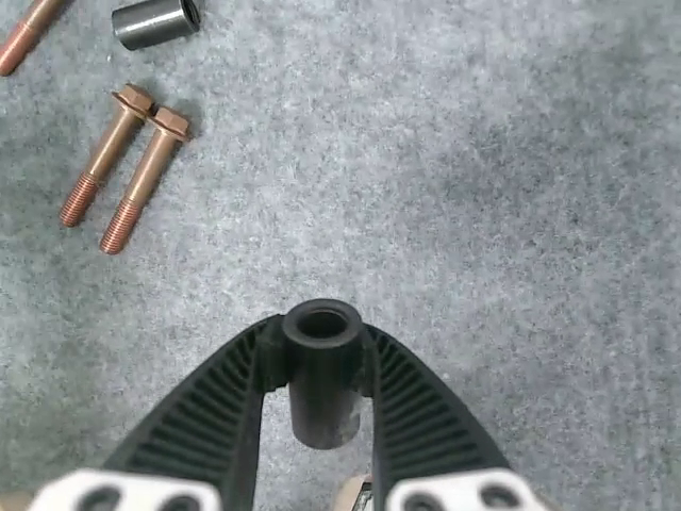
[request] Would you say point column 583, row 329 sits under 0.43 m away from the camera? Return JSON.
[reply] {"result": true}
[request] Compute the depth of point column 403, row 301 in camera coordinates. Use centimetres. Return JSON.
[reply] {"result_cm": 21.7}
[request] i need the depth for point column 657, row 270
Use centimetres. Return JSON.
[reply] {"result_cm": 20.3}
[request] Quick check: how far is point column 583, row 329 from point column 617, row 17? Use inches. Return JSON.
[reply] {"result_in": 5.2}
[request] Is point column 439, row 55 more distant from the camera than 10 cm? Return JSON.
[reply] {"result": true}
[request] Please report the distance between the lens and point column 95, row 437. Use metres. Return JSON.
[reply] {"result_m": 0.240}
